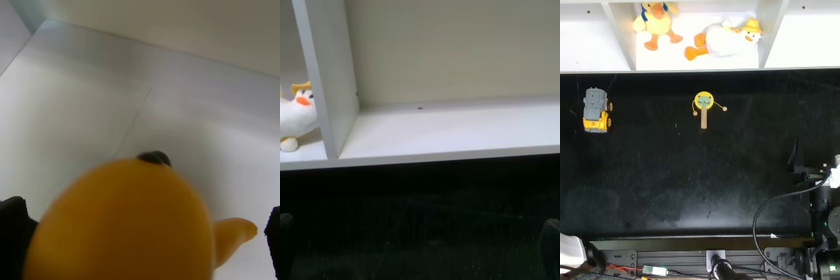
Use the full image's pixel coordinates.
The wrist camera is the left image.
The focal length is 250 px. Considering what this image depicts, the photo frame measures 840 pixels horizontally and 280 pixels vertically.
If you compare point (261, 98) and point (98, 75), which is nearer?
point (261, 98)

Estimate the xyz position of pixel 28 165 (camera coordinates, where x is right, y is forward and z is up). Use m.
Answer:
(-0.098, 0.218, -0.022)

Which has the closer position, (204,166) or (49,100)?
(204,166)

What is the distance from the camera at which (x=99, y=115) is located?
9.10 inches

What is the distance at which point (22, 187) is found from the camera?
0.210 meters

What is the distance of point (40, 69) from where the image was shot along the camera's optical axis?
265mm

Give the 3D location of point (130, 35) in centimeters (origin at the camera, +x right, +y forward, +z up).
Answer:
(-1.0, 26.1, 10.9)

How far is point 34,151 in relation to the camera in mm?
223

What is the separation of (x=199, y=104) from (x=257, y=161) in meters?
0.067

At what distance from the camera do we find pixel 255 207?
0.181 meters

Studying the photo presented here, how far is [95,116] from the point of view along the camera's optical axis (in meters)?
0.231

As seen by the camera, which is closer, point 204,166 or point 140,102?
point 204,166

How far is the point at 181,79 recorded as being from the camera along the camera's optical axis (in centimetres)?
23.6

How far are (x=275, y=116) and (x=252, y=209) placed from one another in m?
0.081

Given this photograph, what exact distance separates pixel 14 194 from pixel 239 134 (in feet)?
0.631

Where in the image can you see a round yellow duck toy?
[124, 226]

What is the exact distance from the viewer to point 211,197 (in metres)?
0.188

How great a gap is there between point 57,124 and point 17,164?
0.050 metres
